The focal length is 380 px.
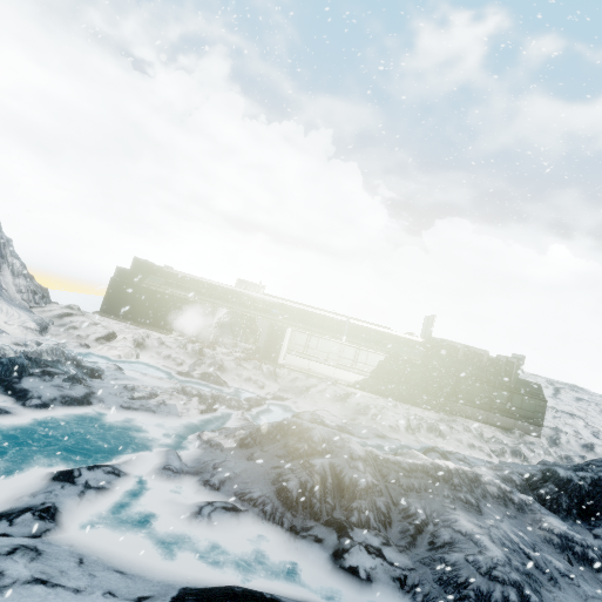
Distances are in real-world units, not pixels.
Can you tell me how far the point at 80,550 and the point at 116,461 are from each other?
356cm

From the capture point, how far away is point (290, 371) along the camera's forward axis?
26837 millimetres

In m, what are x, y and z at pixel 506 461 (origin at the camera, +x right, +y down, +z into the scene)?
(11.33, 8.84, 20.92)

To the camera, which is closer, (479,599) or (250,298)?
(479,599)

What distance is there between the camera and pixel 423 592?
781 centimetres

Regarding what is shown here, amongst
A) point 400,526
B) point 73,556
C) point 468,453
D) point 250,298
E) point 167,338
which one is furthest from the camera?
point 250,298

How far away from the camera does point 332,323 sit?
29.3 m

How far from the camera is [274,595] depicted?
6264mm

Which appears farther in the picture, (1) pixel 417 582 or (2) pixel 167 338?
(2) pixel 167 338

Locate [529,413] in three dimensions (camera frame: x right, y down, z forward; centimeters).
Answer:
(1554, 763, 2549)

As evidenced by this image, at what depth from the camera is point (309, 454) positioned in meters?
11.2

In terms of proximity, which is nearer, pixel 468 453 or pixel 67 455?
pixel 67 455

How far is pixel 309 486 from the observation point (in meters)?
9.78

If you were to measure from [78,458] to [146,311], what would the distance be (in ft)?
63.7

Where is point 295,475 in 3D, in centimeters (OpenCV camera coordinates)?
(-13, 457, 1018)

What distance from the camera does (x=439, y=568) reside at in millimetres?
8270

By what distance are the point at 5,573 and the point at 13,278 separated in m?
23.7

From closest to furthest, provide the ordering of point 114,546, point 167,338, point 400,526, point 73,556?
point 73,556 → point 114,546 → point 400,526 → point 167,338

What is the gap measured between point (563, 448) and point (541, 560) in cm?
2023

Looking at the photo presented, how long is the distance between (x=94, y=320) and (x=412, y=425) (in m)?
20.9

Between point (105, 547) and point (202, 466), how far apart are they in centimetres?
358

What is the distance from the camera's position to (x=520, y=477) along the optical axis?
14.9m

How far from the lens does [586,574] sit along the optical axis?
33.5 feet
